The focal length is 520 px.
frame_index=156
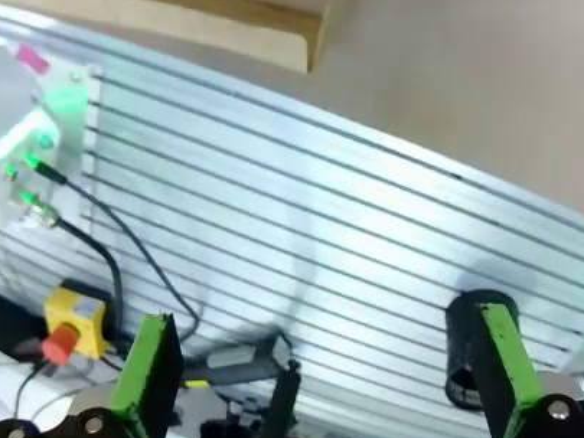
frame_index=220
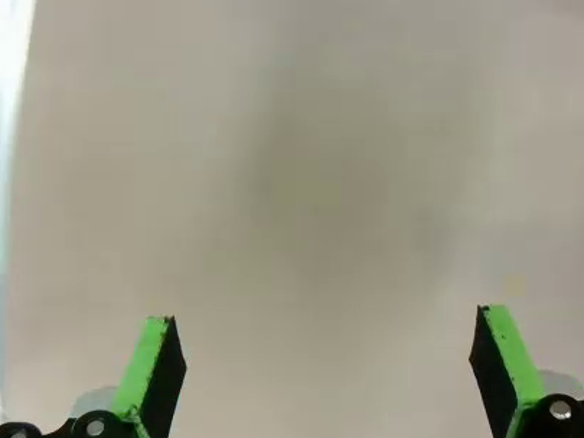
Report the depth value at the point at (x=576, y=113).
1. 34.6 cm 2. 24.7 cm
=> 2
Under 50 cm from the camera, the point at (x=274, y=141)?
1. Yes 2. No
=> 1
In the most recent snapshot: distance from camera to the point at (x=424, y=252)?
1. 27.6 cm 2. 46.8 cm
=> 1
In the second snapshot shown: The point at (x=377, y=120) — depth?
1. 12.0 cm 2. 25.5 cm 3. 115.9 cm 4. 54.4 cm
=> 2
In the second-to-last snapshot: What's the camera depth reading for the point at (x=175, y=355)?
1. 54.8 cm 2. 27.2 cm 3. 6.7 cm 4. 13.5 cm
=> 4
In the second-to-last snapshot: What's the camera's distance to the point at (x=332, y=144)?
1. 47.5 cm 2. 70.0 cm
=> 1
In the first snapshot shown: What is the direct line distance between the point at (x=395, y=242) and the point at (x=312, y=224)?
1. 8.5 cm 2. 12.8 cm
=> 1
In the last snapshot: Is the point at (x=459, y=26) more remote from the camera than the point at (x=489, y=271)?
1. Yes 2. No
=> 2
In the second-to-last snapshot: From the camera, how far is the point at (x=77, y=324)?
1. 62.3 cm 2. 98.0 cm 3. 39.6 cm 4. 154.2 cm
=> 1
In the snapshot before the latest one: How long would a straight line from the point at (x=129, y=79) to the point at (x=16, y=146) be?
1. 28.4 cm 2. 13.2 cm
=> 2
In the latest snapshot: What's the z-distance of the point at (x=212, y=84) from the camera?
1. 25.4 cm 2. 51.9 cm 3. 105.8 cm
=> 1
